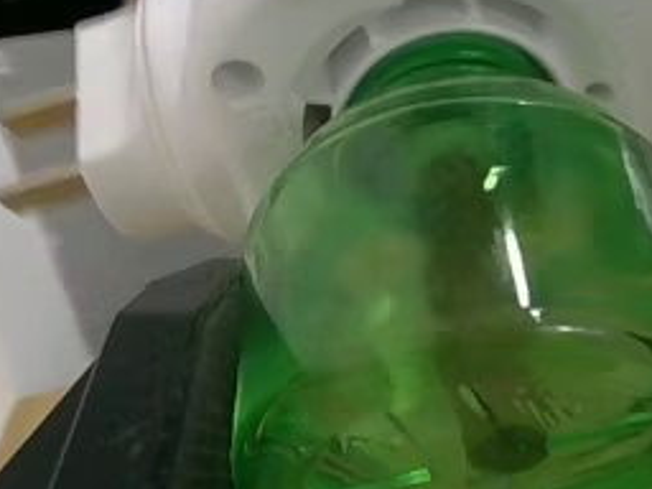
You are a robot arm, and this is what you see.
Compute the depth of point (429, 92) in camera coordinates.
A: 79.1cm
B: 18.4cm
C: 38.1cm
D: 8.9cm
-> D
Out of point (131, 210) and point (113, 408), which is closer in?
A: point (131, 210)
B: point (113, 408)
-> B
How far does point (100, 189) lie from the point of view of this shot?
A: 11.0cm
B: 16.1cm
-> B
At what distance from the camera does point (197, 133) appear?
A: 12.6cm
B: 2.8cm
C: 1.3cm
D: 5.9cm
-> A
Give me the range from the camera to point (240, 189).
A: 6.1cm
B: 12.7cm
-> B
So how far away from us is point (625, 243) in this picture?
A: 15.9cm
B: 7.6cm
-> B
